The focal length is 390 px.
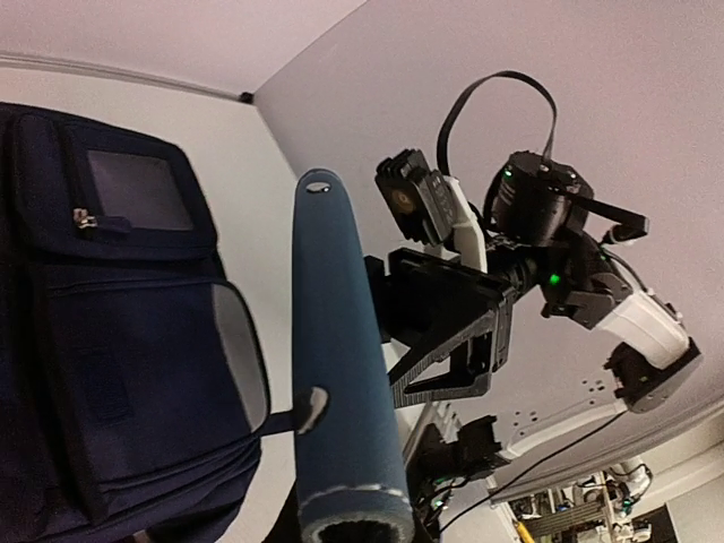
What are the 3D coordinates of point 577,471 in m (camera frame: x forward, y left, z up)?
(0.642, -0.479, -0.439)

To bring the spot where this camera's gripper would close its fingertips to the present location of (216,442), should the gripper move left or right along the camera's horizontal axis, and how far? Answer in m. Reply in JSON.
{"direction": "left", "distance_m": 0.086}

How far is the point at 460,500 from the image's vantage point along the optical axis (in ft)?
2.043

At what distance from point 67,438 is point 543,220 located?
1.020ft

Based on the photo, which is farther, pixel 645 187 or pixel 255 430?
pixel 645 187

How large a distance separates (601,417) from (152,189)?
569 mm

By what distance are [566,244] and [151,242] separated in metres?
0.306

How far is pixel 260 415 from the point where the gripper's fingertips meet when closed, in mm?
194

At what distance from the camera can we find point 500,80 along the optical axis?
1.939ft

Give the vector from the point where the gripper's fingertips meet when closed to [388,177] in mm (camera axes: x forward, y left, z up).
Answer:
(119, -20, 101)

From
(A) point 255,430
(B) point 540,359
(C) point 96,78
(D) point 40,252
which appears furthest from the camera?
(B) point 540,359

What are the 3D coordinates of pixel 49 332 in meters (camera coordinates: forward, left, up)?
(0.147, 0.149, -0.033)

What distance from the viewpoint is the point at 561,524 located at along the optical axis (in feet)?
7.330

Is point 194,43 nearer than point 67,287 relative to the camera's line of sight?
No

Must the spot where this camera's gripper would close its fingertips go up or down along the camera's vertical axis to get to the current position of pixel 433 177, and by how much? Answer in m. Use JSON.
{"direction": "up", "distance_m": 0.099}

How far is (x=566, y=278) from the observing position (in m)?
0.273

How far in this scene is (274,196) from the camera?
652 mm

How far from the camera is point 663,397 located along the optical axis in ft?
1.166

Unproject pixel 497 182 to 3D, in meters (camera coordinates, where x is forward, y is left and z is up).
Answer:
(0.269, -0.108, 0.061)

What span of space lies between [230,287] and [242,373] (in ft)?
0.217

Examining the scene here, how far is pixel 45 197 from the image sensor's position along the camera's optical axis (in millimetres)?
172

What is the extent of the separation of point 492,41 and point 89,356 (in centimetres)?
72.4

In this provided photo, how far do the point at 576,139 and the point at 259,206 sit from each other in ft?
1.789

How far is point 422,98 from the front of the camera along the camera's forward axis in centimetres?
65.2

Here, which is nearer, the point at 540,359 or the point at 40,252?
the point at 40,252

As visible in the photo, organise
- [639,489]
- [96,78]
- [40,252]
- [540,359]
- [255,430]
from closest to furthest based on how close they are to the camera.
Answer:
[40,252]
[255,430]
[96,78]
[540,359]
[639,489]

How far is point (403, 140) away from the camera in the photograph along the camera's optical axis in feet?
2.228
